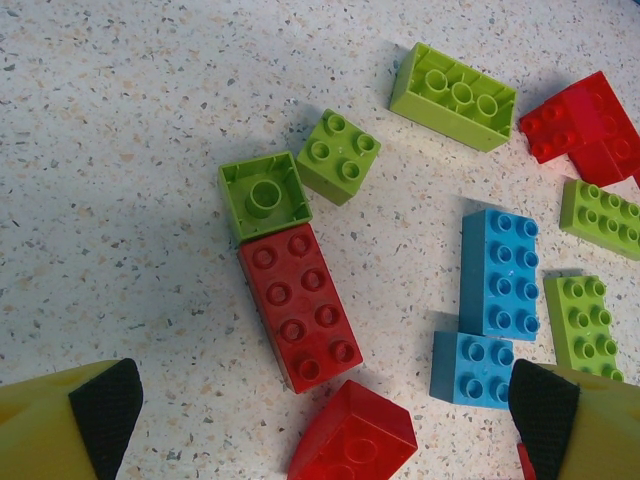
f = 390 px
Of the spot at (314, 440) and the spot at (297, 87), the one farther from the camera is the spot at (297, 87).
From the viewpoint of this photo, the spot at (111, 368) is 82 millimeters away.
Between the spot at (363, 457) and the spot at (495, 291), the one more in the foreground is the spot at (363, 457).
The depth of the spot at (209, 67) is 189 millimeters.
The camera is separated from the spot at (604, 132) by 214 millimeters.
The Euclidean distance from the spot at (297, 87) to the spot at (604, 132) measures 172 millimeters.
